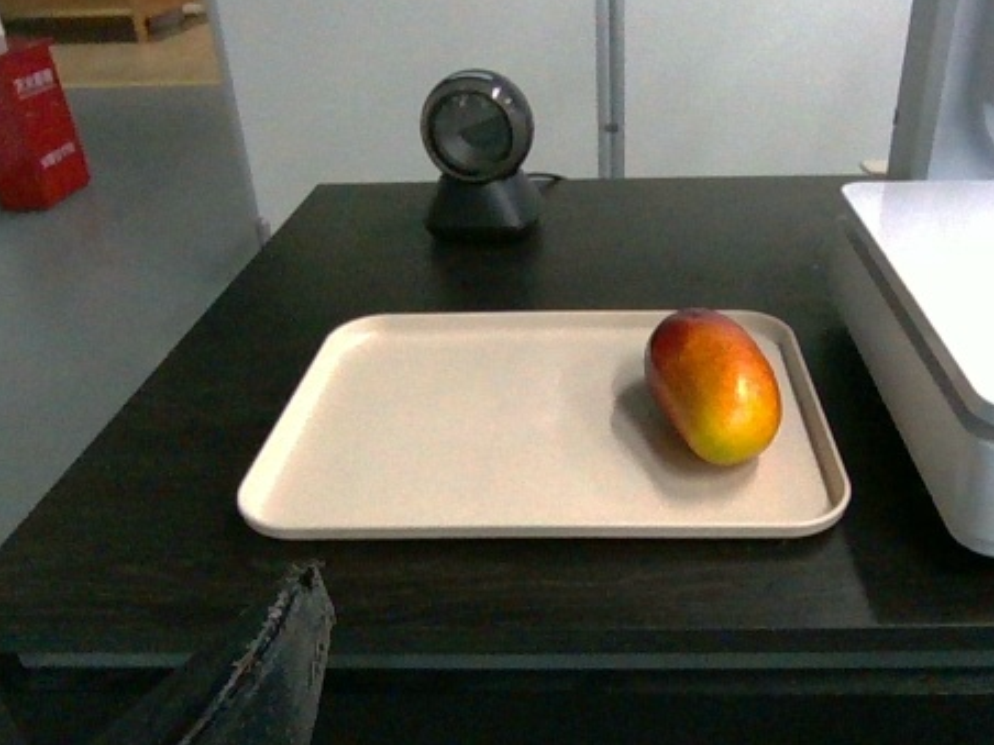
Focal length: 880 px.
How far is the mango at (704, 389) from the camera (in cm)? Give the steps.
Real size: about 5.9 cm
Edges: (667, 415), (762, 351)
Apparent size = sqrt((762 - 667)^2 + (415 - 351)^2) = 115 px
Depth = focal length * real size / apparent size = 880 * 5.9 / 115 = 45.1 cm
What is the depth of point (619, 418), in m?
0.499
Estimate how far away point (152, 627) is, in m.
0.377
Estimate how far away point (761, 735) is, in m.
0.381
